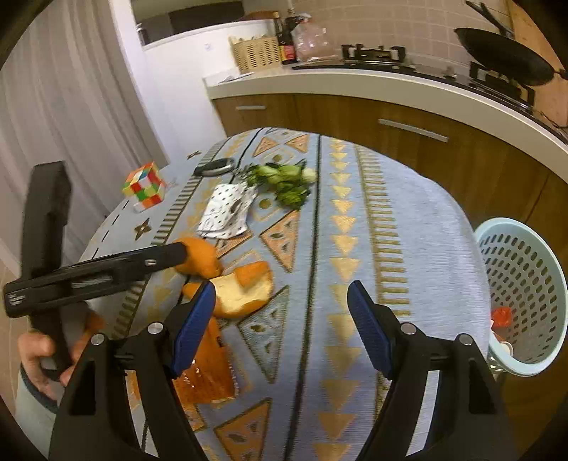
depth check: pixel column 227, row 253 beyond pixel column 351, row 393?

Yes.

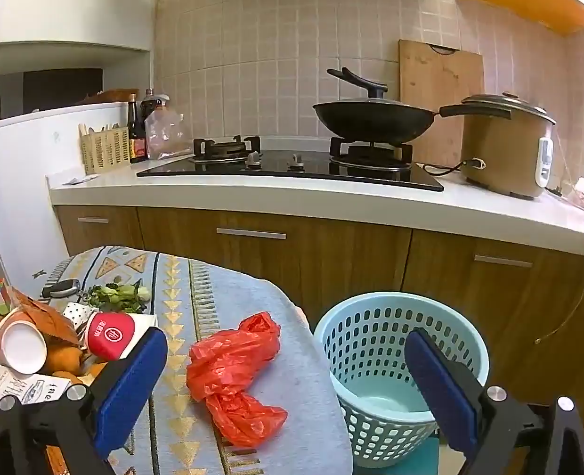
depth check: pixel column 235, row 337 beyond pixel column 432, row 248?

No.

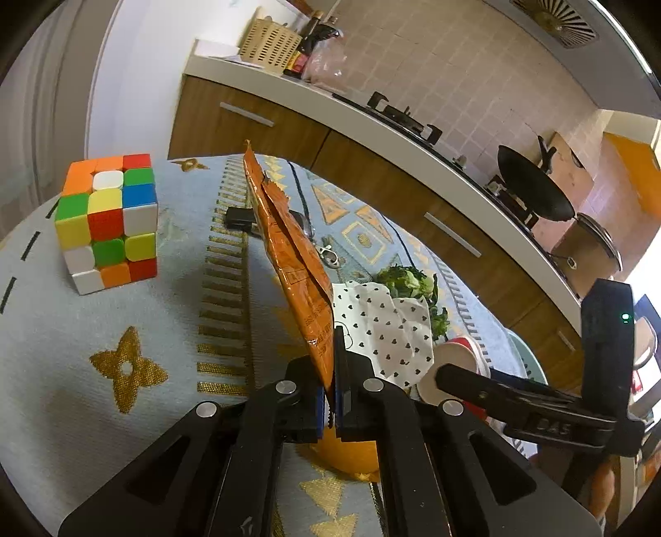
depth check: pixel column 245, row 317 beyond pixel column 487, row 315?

No.

